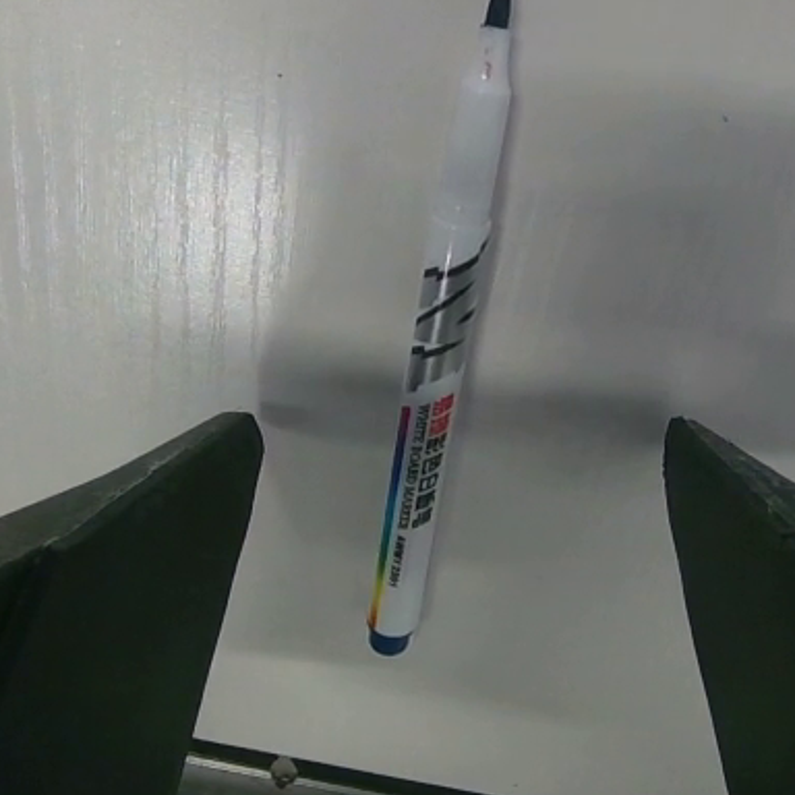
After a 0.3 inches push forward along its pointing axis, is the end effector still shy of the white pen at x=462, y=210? Yes
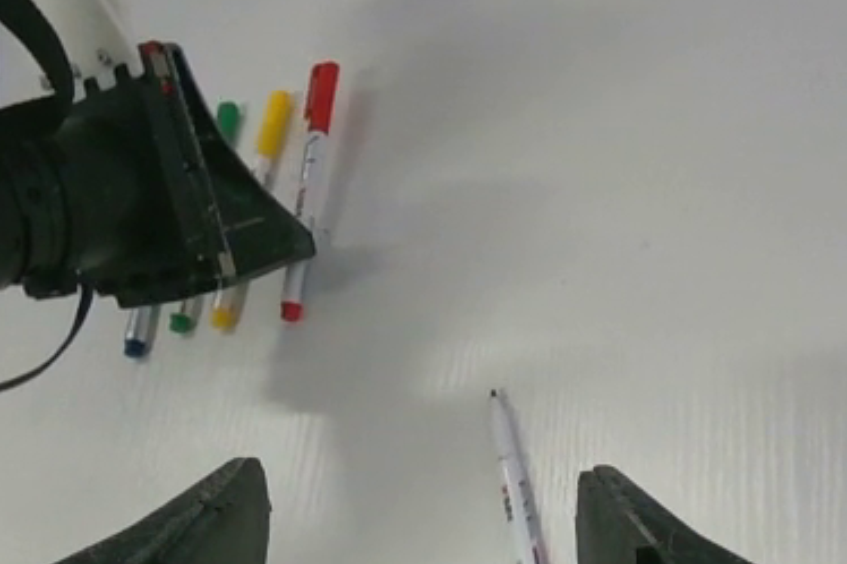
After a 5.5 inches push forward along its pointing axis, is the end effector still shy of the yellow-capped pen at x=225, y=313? Yes
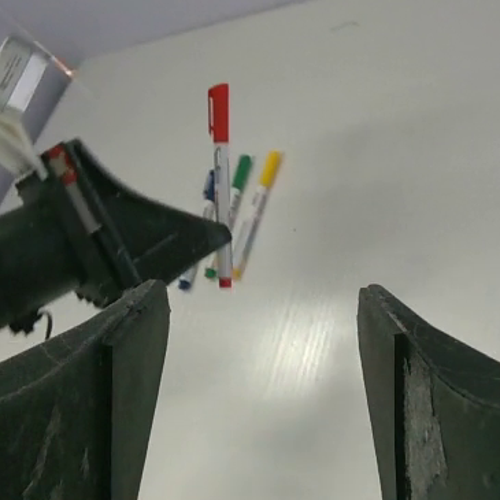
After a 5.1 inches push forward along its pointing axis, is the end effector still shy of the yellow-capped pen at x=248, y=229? Yes
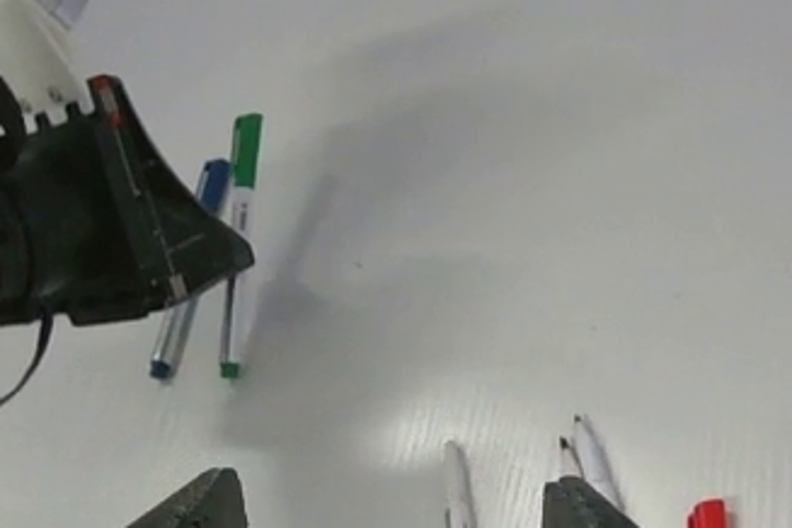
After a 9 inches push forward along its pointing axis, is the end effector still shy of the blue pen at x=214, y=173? Yes
